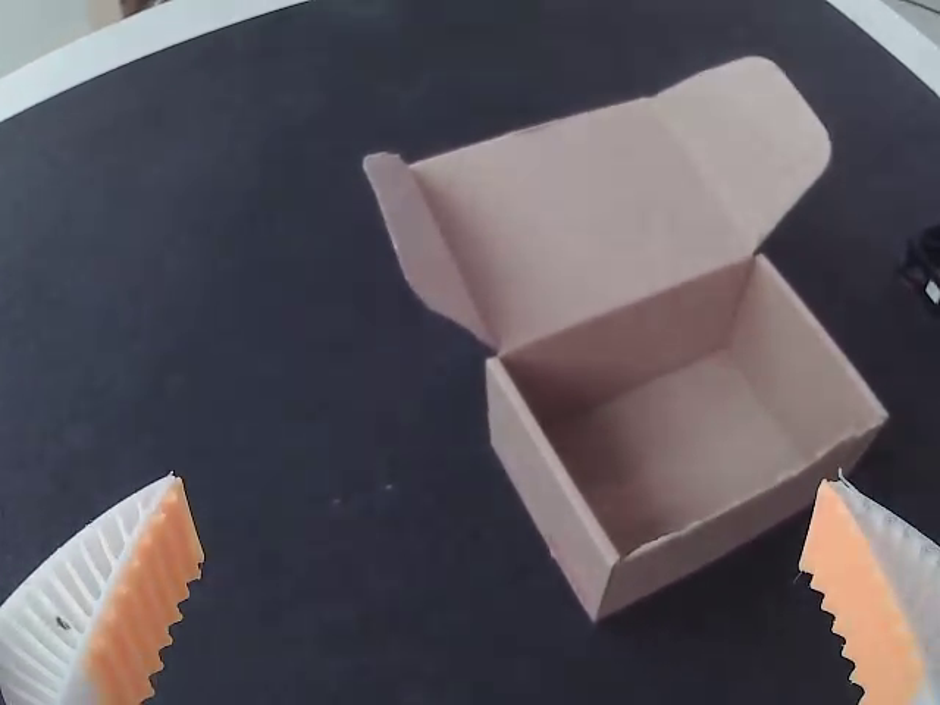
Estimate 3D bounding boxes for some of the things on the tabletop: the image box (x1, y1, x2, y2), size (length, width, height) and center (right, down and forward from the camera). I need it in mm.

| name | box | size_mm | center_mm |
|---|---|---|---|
| open cardboard box | [366, 59, 886, 618] | [246, 234, 169] | [91, -20, 428] |

